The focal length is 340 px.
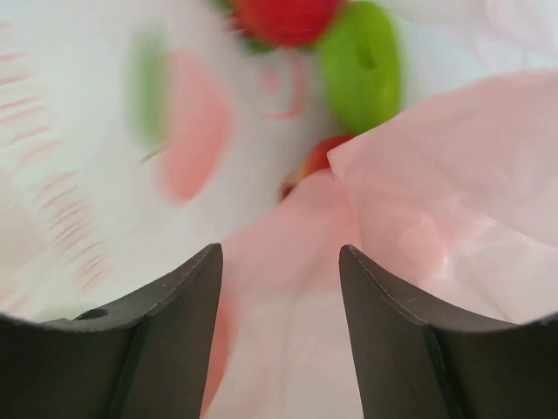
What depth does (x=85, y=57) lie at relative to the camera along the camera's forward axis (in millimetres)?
244

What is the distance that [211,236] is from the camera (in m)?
0.267

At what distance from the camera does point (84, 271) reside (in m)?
0.263

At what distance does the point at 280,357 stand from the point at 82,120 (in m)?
0.241

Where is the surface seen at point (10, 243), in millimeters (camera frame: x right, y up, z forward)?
(-208, -24, 256)

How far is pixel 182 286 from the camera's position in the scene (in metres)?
0.095

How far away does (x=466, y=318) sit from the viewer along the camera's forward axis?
7.3 cm

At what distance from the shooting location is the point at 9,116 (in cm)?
24.5

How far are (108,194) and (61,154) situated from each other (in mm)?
44

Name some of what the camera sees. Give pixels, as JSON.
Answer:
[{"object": "red fruit", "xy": [283, 17]}]

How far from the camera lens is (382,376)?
8.7 centimetres

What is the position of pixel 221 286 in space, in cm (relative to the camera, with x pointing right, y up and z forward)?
(-4.8, -5.9, 26.9)

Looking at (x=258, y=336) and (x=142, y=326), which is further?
(x=258, y=336)

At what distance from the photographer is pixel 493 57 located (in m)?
0.265

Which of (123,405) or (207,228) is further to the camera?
(207,228)

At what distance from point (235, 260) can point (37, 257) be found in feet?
0.498

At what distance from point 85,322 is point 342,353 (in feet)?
0.843
